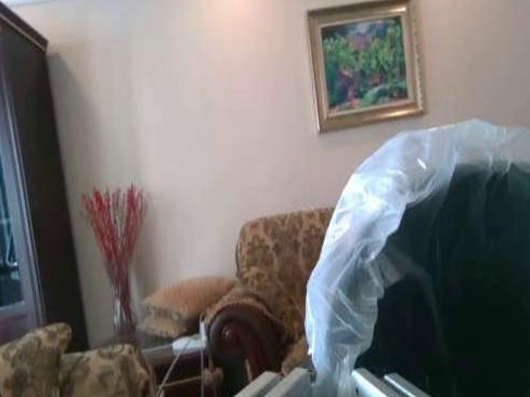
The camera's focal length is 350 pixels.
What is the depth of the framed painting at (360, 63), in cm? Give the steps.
True size ≈ 79.0 cm
Opposite edges: (313, 69), (417, 58)
Size in the image = √((417 - 313)² + (69 - 58)²) = 105 px
Depth = focal length · true size / size in the image = 350 · 79.0 / 105 = 263.3 cm
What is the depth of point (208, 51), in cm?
255.7
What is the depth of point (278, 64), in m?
2.591
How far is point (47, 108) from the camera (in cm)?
238.4
